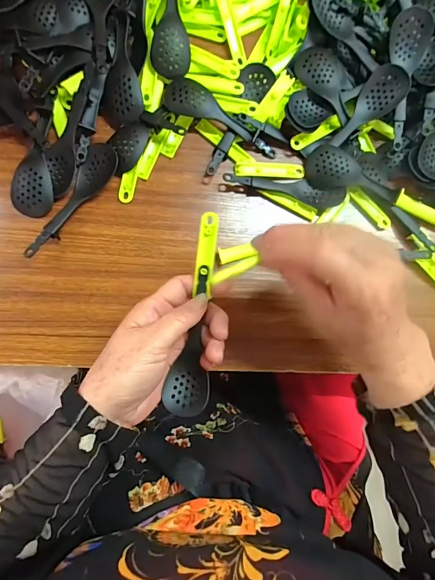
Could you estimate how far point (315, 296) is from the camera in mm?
247

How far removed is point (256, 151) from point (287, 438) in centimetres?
32.0

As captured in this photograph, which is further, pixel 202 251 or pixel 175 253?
pixel 175 253

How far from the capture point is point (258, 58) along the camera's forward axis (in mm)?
374

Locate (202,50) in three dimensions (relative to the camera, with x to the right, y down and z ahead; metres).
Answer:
(-0.016, -0.250, 0.355)

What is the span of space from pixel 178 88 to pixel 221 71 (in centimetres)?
5.4

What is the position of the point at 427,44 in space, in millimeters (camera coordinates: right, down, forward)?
(215, -251, 348)

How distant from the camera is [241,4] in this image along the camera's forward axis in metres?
0.367

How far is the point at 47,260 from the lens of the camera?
0.332 m

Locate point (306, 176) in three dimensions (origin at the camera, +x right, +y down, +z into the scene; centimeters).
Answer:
(9.7, -12.4, 37.0)

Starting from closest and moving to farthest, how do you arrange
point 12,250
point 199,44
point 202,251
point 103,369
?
1. point 103,369
2. point 202,251
3. point 12,250
4. point 199,44

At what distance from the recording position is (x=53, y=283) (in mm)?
331

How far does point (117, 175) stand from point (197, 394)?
0.748 feet

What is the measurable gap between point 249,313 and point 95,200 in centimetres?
19.5

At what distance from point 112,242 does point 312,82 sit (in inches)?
10.52

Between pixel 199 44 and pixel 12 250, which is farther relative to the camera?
pixel 199 44

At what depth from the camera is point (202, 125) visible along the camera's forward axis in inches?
14.25

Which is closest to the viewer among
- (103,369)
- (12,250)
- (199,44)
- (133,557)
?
(133,557)

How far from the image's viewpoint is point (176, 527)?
27.4 cm

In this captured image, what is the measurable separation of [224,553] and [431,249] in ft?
1.132

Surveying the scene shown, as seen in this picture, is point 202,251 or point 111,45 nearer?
point 202,251

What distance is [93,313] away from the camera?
33.5 cm

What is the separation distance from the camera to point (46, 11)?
327mm
